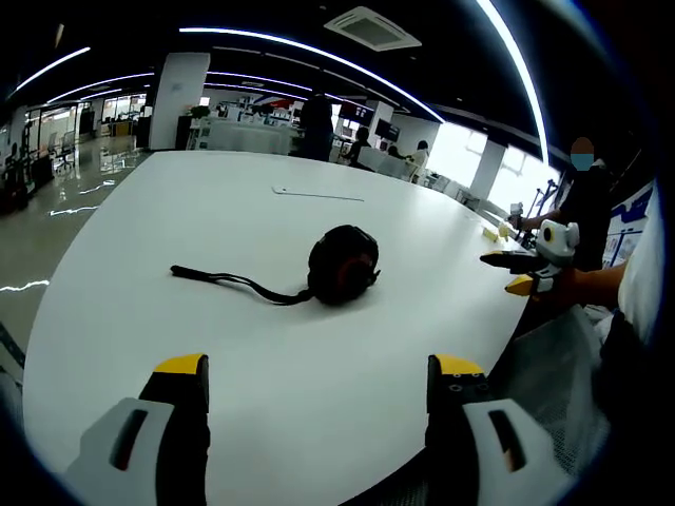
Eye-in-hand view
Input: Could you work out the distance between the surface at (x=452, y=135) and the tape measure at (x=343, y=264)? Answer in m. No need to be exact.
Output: 6.8 metres.
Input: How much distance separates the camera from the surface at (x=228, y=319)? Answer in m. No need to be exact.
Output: 0.2 metres.
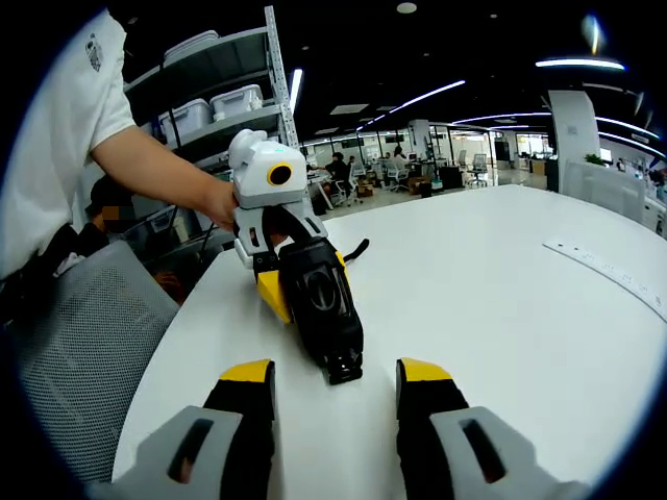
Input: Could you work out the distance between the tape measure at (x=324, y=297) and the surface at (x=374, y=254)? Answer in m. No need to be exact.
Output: 0.2 metres.
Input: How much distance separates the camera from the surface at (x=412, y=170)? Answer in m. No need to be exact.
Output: 4.5 metres.
